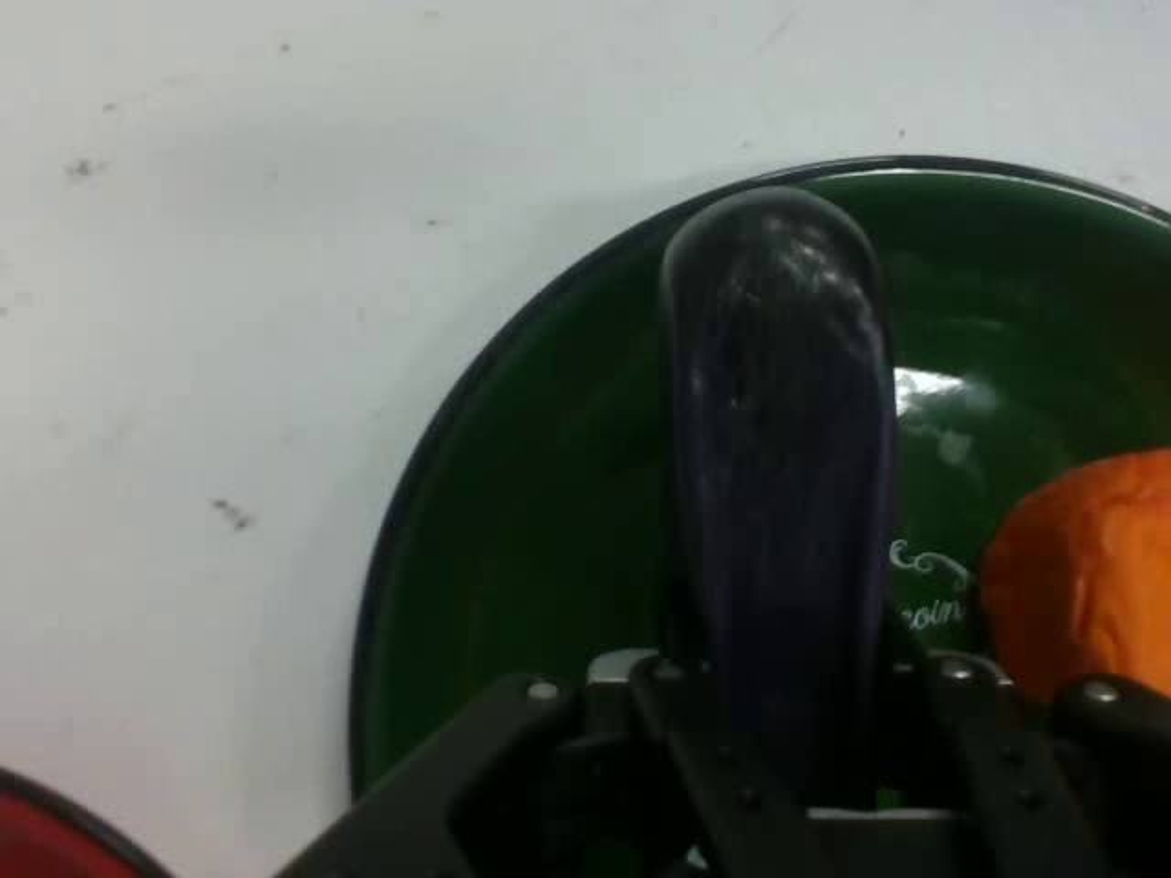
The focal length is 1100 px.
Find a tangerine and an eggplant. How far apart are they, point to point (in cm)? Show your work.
Tangerine: pixel (1087, 577), depth ~ 19.9 cm
Eggplant: pixel (785, 496), depth ~ 15.4 cm
Offset in the image plane ~ 6.4 cm
Depth offset = 19.9 - 15.4 = 4.5 cm
Total distance = sqrt(offset in the image plane**2 + depth offset**2) = sqrt(6.4**2 + 4.5**2) = 7.8 cm
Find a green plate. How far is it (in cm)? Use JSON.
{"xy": [529, 533], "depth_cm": 24.4}
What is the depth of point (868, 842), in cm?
10.7
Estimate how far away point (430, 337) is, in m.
0.272
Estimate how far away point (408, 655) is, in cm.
22.7
